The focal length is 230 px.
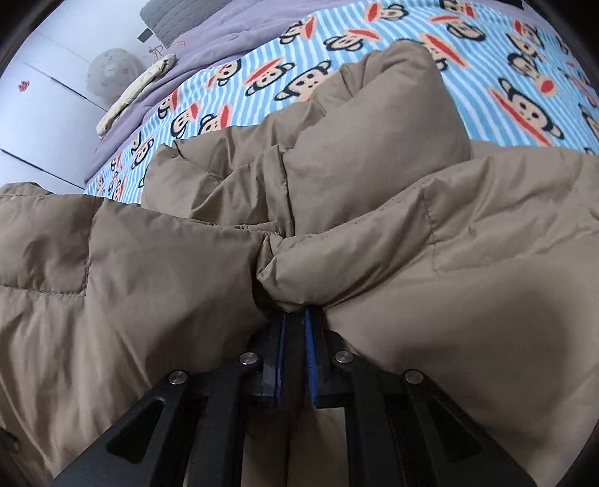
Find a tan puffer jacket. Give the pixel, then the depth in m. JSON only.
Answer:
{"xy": [374, 157], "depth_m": 0.095}

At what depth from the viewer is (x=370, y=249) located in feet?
0.291

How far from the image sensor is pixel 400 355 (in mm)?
79

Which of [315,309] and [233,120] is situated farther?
[233,120]

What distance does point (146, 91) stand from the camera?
0.463 m

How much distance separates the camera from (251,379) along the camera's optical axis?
0.063 m

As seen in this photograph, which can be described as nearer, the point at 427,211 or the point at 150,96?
the point at 427,211

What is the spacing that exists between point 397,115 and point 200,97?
14.63 inches

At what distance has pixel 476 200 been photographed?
7.8cm

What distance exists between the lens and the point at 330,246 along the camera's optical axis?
93 millimetres

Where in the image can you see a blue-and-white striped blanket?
(337,41)

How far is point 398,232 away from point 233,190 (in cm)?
10.3

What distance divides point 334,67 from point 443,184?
201 millimetres

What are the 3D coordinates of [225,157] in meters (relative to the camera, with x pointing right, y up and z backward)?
(-0.058, 0.083, -0.176)

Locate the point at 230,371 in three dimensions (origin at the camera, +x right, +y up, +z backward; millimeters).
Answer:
(-19, -35, -62)

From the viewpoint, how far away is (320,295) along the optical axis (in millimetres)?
98

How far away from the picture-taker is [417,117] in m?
0.084

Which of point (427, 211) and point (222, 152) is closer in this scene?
point (427, 211)

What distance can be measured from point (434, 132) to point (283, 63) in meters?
0.275
